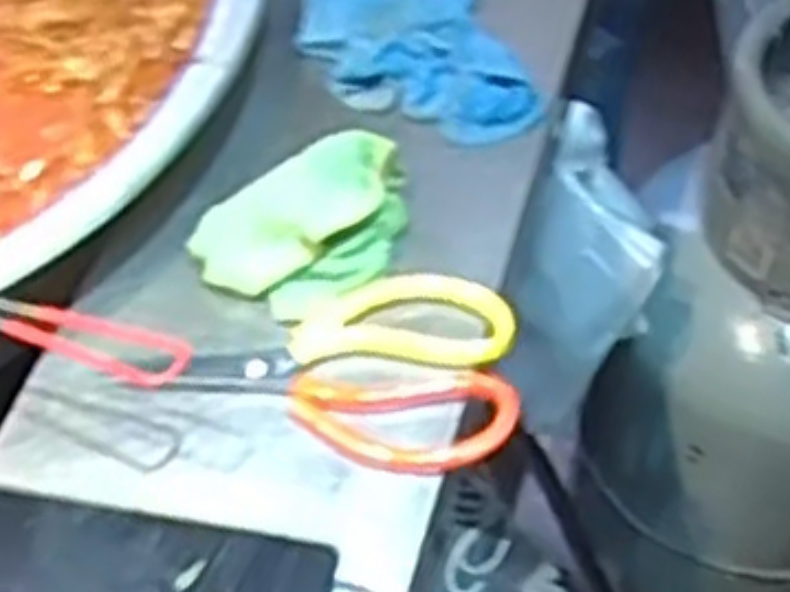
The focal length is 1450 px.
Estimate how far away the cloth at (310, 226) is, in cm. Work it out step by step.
Opposite edges: (199, 275), (396, 148)
Real span ≈ 11.5 cm
Span in pixels = √((396 − 199)² + (275 − 148)²) = 234 px
Depth = focal length × real span ÷ span in pixels = 1450 × 11.5 ÷ 234 = 71.3 cm
